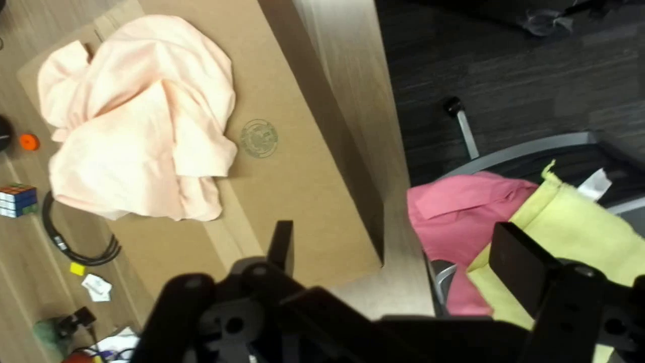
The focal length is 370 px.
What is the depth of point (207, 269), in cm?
55.3
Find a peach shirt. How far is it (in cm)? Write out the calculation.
Pixel: (141, 130)
Edges: (127, 22), (132, 213)
Span in pixels = √((132 - 127)² + (213 - 22)²) = 191 px
Physical span ≈ 23.6 cm
Distance from the camera = focal length × physical span / span in pixels = 370 × 23.6 / 191 = 45.7 cm
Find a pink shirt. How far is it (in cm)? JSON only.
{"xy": [453, 217], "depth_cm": 42.5}
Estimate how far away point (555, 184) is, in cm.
36.1
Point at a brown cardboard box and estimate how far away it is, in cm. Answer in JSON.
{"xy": [312, 176], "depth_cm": 48.6}
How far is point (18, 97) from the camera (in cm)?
82.4
